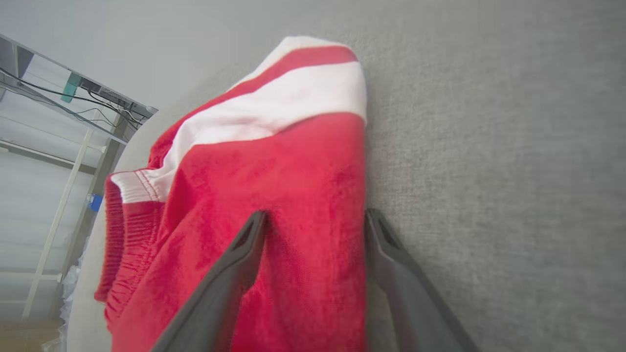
(1) Which one is more in the foreground, the garment at (274, 166) or point (65, 32)?
(A) the garment at (274, 166)
(B) point (65, 32)
Solution: A
(2) Which is farther from the spot the photo was taken from, point (526, 219) or point (368, 166)?
(A) point (526, 219)
(B) point (368, 166)
Solution: B
(3) is point (344, 133) nearer to camera compared to point (251, 255)
(A) Yes
(B) No
Solution: B
(4) Estimate depth: point (213, 18).
(A) 53 centimeters
(B) 33 centimeters
Solution: A
(5) Point (555, 24): less than 5.4 centimeters from camera?
(A) No
(B) Yes
Solution: A
(6) What distance is there between the garment at (274, 166) and point (251, 255)?
(A) 10 centimeters
(B) 5 centimeters
(C) 3 centimeters
Solution: B
